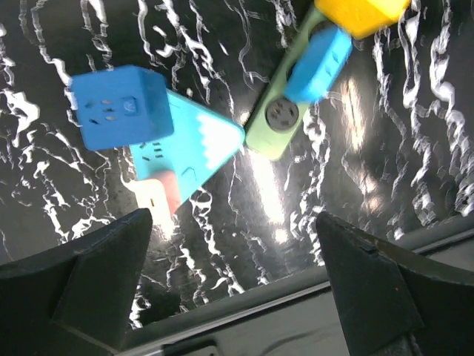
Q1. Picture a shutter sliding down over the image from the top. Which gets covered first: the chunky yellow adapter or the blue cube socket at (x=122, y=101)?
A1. The chunky yellow adapter.

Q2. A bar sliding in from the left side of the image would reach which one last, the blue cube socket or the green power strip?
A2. The green power strip.

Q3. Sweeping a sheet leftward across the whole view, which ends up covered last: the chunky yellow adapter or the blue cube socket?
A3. The blue cube socket.

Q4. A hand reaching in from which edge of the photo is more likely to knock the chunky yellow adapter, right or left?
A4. Right.

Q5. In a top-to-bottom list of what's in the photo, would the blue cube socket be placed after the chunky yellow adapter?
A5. Yes.

